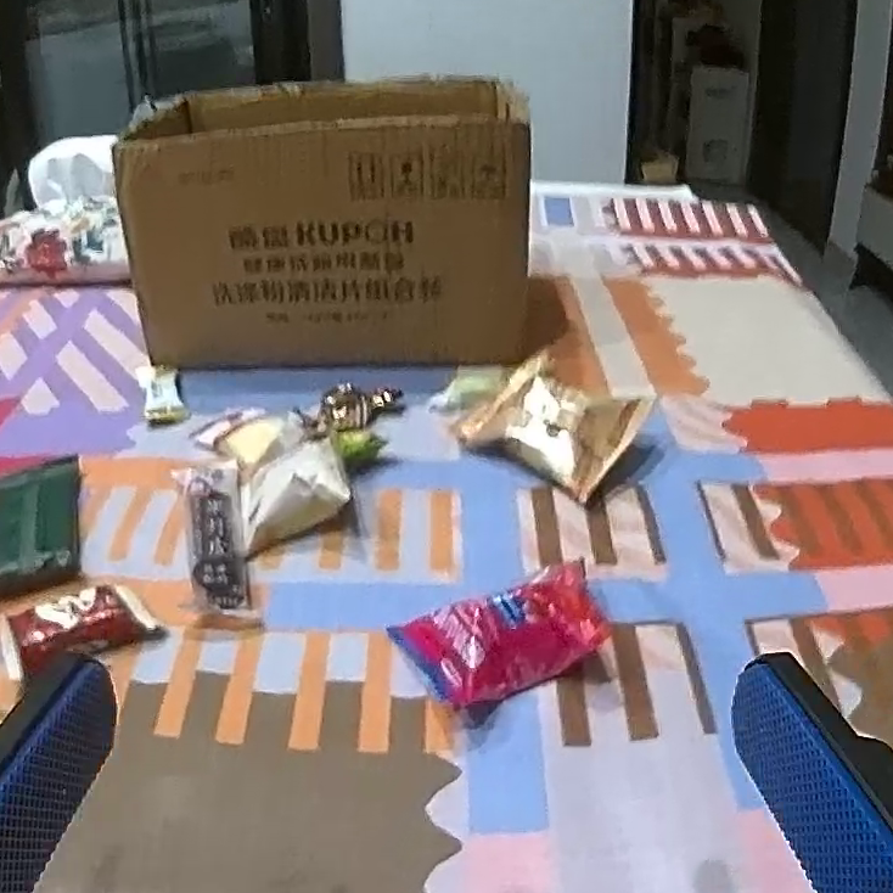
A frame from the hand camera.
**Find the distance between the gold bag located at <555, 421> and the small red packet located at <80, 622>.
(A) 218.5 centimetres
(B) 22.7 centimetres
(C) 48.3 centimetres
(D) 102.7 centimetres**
(B) 22.7 centimetres

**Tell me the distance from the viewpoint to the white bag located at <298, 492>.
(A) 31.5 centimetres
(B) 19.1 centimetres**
(A) 31.5 centimetres

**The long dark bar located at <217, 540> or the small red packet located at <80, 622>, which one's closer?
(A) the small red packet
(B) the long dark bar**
(A) the small red packet

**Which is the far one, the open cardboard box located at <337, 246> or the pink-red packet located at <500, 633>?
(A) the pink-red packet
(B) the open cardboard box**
(B) the open cardboard box

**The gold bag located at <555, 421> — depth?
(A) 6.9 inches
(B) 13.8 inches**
(B) 13.8 inches

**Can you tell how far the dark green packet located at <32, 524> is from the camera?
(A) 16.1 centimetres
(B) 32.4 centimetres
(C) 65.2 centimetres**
(B) 32.4 centimetres

